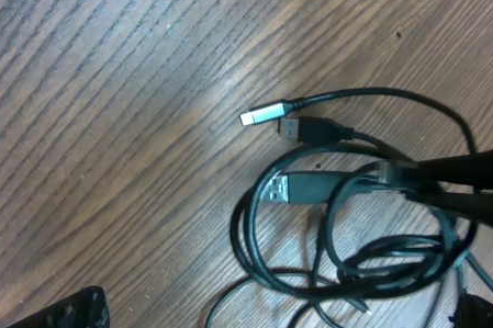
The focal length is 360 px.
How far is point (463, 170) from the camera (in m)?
0.145
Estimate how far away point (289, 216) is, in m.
0.257
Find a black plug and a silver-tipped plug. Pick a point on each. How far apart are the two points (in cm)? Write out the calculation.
Black plug: pixel (305, 127), depth ~ 24.2 cm
Silver-tipped plug: pixel (259, 117), depth ~ 23.3 cm
Offset across the image ~ 3.1 cm
Depth offset = 24.2 - 23.3 = 0.9 cm
Distance = sqrt(offset across the image**2 + depth offset**2) = sqrt(3.1**2 + 0.9**2) = 3.2 cm
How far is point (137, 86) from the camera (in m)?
0.206
